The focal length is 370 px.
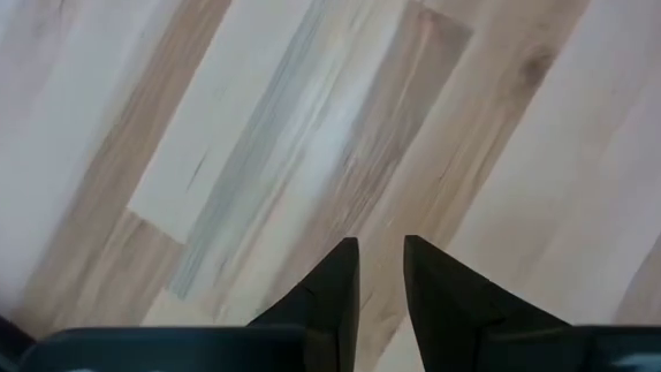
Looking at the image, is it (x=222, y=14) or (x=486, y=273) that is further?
(x=222, y=14)

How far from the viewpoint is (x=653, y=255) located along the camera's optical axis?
0.179 metres

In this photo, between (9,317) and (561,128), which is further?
(9,317)

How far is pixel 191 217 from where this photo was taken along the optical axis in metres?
0.225

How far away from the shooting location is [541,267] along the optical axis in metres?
0.189

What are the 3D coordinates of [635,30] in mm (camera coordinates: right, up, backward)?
(154, 79, -181)

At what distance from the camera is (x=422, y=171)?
201 millimetres

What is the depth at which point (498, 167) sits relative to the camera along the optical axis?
0.193 m

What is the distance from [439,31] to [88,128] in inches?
8.62

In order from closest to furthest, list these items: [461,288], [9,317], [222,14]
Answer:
[461,288] → [222,14] → [9,317]

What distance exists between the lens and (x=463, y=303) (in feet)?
0.212

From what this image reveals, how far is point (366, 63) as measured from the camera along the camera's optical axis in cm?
20.6

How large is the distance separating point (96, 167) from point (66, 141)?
27 millimetres

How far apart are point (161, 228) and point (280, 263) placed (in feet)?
0.252

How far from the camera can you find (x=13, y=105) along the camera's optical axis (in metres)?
0.247

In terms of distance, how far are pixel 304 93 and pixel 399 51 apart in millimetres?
57

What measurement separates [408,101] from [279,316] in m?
0.163

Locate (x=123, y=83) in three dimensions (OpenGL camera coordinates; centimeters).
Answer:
(-12.7, 6.3, -23.3)

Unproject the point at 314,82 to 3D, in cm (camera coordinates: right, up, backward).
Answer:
(-0.9, 5.9, -21.2)

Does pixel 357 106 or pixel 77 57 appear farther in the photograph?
pixel 77 57

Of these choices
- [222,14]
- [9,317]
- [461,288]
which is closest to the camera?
[461,288]

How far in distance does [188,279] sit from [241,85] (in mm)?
119

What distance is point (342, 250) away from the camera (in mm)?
95
